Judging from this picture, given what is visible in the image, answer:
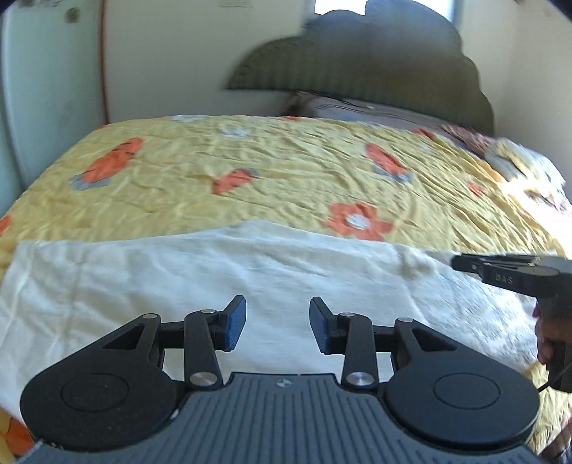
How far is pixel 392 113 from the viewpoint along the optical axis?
1299 mm

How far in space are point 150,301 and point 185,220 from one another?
0.474 ft

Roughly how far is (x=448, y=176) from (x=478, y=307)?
1.432 ft

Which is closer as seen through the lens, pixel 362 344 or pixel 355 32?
pixel 362 344

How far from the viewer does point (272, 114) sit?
143.5 centimetres

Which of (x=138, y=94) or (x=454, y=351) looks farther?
(x=138, y=94)

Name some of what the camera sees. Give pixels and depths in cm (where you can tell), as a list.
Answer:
- white crinkled pants [222,271]: 25.2 cm
- crumpled cloth [526,167]

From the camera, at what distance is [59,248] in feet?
0.701

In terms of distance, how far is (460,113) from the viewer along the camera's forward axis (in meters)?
1.533

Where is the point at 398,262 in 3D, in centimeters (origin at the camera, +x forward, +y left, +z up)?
(29.9, -13.9, -2.8)

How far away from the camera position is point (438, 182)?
52.4cm

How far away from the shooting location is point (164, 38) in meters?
1.029

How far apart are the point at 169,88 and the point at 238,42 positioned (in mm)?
461

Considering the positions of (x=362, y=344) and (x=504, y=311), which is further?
(x=504, y=311)

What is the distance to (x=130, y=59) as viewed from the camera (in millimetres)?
1054

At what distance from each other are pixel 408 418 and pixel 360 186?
17.50 inches

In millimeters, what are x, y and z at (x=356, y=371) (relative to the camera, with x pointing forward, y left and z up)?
(62, -19, -35)

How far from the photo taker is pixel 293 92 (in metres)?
1.350
